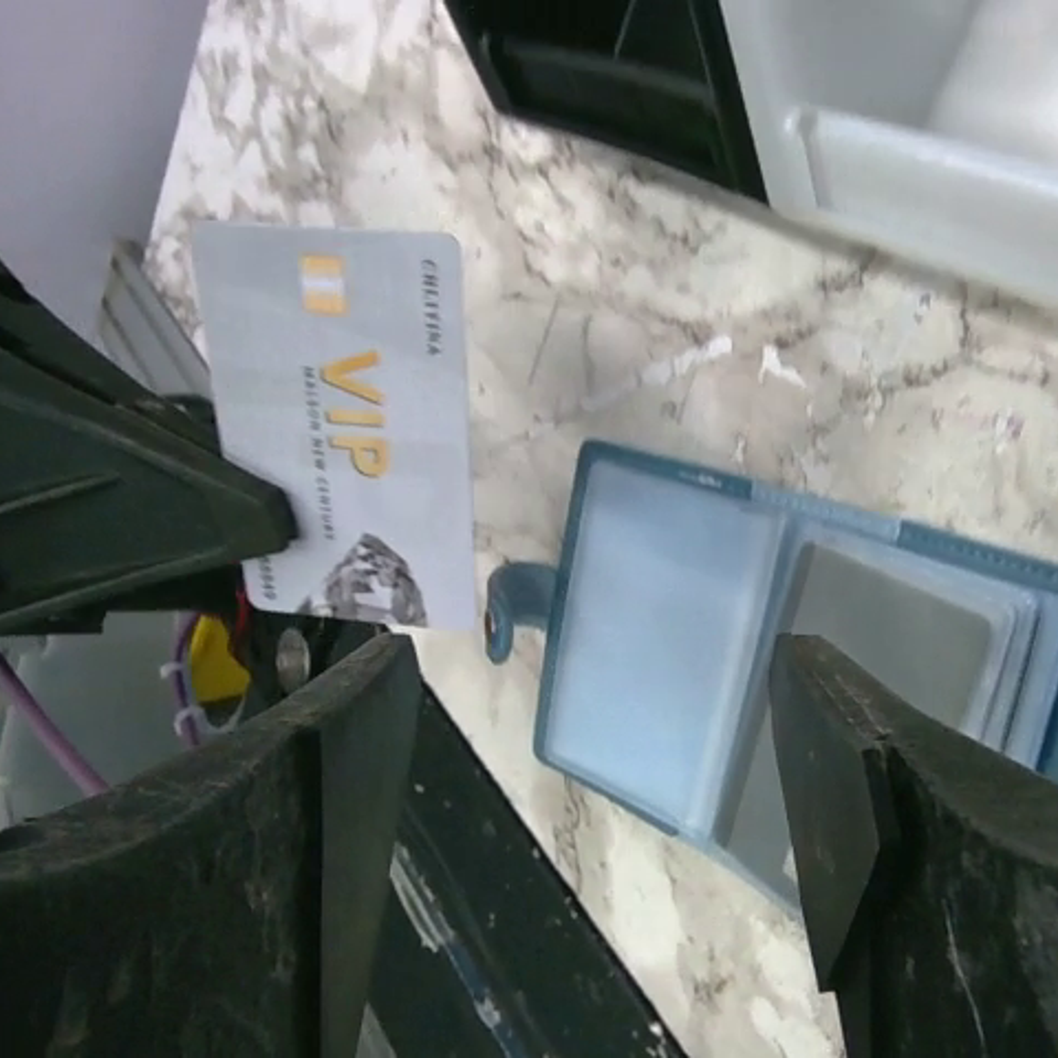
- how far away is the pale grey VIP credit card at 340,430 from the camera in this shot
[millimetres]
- roughly 191 mm
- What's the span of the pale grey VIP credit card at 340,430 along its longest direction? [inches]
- roughly 3.2 in
